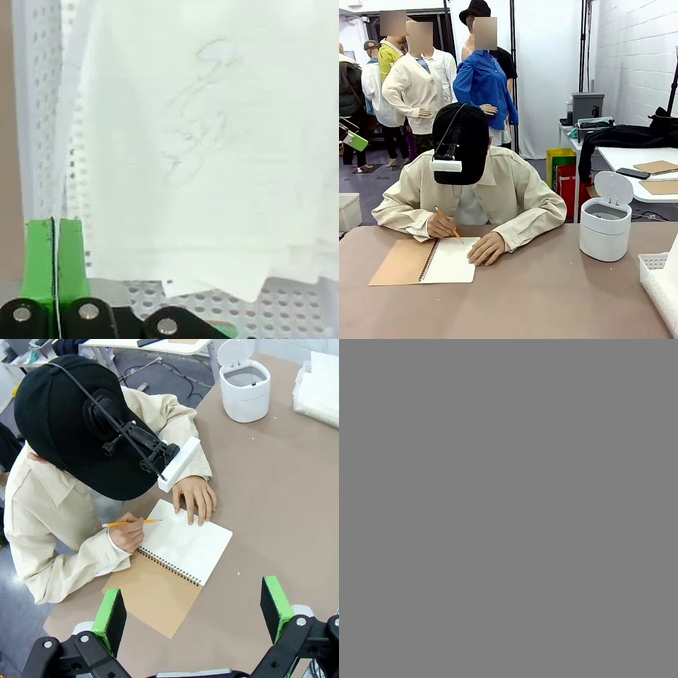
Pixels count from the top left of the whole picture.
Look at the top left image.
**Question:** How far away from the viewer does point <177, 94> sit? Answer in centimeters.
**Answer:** 26.8 centimeters

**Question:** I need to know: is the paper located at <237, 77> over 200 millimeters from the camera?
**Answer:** Yes

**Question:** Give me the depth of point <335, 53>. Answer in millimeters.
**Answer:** 247 millimeters

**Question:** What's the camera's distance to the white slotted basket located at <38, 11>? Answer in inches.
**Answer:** 8.8 inches

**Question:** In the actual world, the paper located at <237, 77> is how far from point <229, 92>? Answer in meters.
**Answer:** 0.009 meters

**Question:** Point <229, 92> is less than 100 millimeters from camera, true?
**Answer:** No

